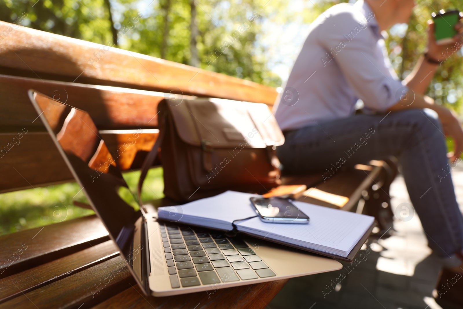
Query: Quick one: depth of the leather messenger bag at pixel (216, 148)?
Result: Approx. 618 mm.
Query: Not the pixel distance, the real one: how far is the leather messenger bag at pixel (216, 148) from the laptop keyboard at pixel (208, 257)?
Result: Approx. 297 mm.
Query: What's the range from the camera to the laptop keyboard at pixel (208, 257)?
Result: Approx. 344 mm.
Query: Please estimate how far the point at (4, 39) lies from the point at (385, 137).
Result: Approx. 706 mm.
